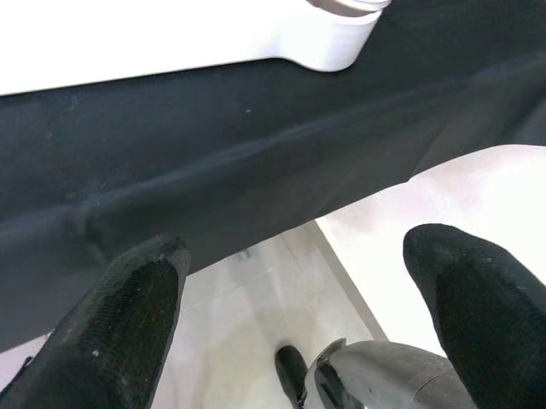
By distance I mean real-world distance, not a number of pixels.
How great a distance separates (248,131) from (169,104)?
0.160ft

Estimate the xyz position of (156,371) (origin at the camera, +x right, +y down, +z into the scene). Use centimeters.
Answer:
(-2.6, 3.6, 7.3)

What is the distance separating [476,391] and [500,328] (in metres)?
0.018

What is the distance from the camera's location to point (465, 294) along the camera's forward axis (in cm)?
7.4

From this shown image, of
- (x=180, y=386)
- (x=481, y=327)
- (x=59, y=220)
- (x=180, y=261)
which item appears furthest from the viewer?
(x=180, y=386)

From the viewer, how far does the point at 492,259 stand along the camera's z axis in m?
0.073

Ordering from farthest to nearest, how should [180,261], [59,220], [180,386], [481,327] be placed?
[180,386] → [59,220] → [180,261] → [481,327]

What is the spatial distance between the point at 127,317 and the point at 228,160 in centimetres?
13.9

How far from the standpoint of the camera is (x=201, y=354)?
0.748 meters

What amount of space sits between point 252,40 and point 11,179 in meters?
0.150

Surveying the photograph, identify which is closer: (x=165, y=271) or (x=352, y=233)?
(x=165, y=271)

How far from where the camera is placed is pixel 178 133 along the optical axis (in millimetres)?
193

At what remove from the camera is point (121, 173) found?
175 mm

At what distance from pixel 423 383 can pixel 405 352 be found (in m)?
0.063

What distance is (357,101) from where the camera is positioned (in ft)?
0.778

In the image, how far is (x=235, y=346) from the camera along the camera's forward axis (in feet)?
2.535

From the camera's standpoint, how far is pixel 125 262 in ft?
0.255

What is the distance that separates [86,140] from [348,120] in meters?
0.158

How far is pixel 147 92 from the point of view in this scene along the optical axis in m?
0.202

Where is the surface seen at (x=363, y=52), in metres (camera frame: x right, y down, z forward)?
(0.066, -0.115, 0.263)

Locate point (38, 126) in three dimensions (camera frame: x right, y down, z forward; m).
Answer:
(-0.124, -0.040, 0.178)

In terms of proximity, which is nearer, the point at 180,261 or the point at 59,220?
the point at 180,261

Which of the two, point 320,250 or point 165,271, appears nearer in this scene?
point 165,271
